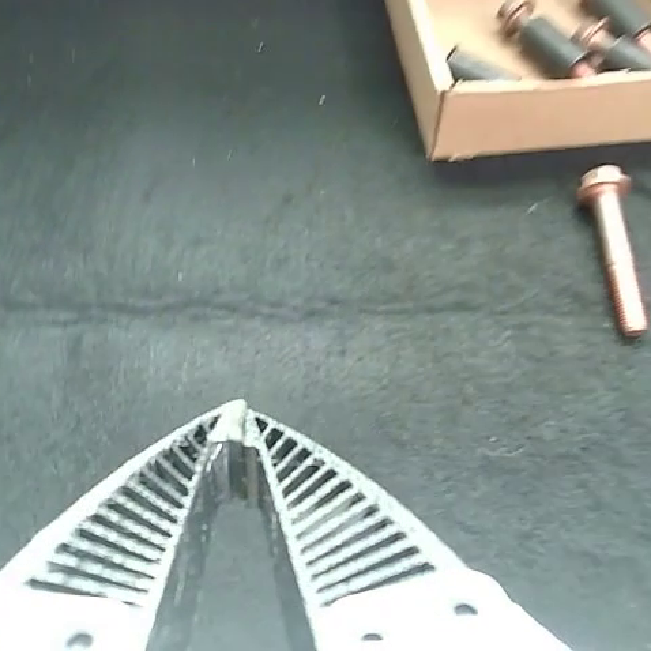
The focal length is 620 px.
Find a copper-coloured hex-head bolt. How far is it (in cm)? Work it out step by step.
Position in the image: (605, 184)
Edge pixels: (601, 167), (622, 332)
Apparent size = √((622 - 601)² + (332 - 167)²) = 166 px
Actual size ≈ 7.0 cm
Distance from the camera = focal length · actual size / apparent size = 620 · 7.0 / 166 = 26.1 cm
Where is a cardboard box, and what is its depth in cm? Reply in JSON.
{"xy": [469, 119], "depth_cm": 25.2}
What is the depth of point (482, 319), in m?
0.243
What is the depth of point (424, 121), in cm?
27.5
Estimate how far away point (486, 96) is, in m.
0.242
